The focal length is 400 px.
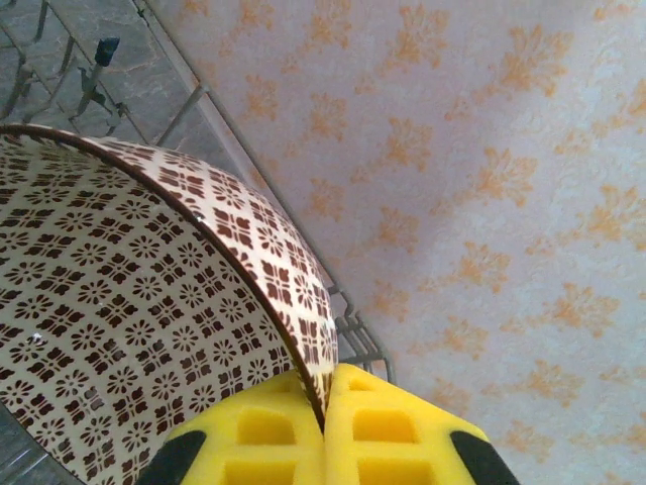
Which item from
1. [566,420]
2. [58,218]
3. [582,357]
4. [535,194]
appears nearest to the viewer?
[58,218]

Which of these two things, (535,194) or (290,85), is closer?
(535,194)

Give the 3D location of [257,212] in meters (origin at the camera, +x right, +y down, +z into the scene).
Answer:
(-0.015, -0.006, 0.086)

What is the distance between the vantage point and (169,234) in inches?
5.15

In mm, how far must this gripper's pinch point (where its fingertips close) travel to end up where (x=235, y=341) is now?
58

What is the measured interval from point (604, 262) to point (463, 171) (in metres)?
0.14

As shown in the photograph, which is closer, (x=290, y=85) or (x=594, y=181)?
(x=594, y=181)

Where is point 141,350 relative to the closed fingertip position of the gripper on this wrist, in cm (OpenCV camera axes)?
(-6.9, 0.6, 5.1)

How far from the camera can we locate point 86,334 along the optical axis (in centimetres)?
13.9

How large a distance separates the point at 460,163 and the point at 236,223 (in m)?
0.33

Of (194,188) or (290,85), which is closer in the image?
(194,188)

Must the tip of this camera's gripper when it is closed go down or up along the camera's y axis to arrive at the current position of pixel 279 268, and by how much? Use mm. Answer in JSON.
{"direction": "up", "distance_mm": 30}

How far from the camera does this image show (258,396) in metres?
0.08

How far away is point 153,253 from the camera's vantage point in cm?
13.5

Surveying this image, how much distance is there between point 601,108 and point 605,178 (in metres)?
0.05

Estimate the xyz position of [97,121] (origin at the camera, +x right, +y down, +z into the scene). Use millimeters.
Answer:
(-206, -105, 351)

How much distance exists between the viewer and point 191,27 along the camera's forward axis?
0.47m

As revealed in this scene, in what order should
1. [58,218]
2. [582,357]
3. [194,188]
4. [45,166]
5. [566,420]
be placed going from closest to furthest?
[194,188]
[45,166]
[58,218]
[582,357]
[566,420]

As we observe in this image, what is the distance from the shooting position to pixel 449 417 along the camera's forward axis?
0.223 ft

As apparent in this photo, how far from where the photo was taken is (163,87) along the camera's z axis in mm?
415

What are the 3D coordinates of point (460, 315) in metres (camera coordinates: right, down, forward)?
(0.146, 0.083, 0.429)

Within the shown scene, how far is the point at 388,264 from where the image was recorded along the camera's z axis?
17.92 inches

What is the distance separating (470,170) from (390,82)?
0.11 m

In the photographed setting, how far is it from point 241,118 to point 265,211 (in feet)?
1.42

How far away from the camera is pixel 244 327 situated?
139 millimetres

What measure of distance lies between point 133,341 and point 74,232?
0.150 feet

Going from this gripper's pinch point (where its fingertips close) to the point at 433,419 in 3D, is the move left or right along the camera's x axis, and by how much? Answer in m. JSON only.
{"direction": "right", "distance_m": 0.018}
